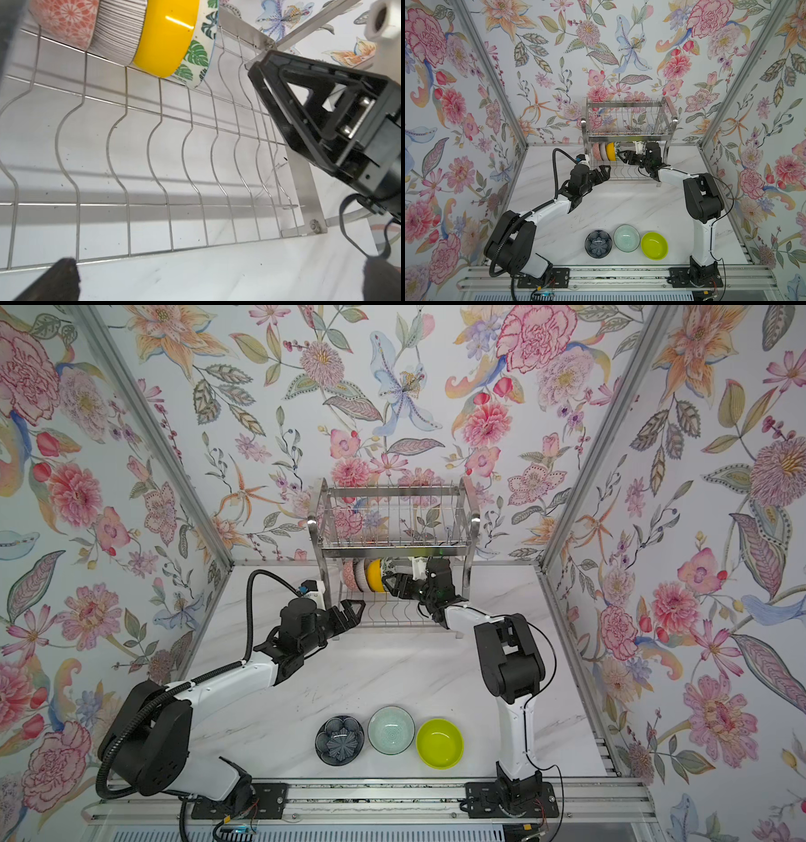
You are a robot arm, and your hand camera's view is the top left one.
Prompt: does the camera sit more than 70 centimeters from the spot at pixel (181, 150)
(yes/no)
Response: No

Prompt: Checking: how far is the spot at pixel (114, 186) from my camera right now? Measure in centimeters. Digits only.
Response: 28.4

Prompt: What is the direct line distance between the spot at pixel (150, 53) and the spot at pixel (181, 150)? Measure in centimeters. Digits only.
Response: 12.4

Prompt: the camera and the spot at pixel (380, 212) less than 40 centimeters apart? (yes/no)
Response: Yes

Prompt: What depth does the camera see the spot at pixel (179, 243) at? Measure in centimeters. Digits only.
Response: 31.2

